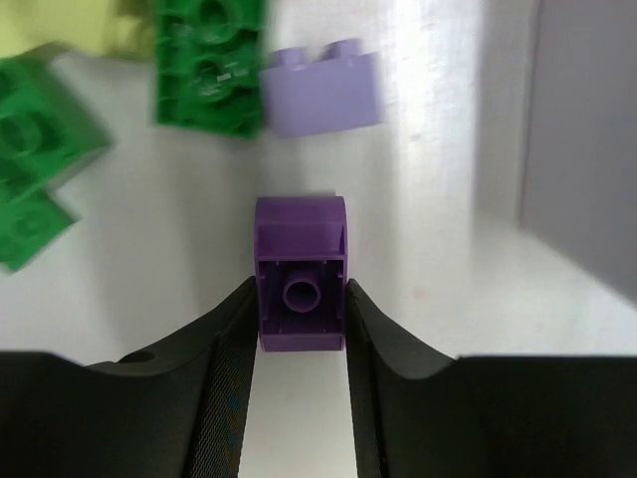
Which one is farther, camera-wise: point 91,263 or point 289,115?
point 91,263
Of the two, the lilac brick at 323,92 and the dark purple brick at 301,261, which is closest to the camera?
the lilac brick
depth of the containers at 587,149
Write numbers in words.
eleven centimetres
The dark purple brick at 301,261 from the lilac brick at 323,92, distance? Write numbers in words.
six centimetres
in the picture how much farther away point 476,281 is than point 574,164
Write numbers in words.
five centimetres
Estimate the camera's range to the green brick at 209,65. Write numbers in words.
twelve centimetres
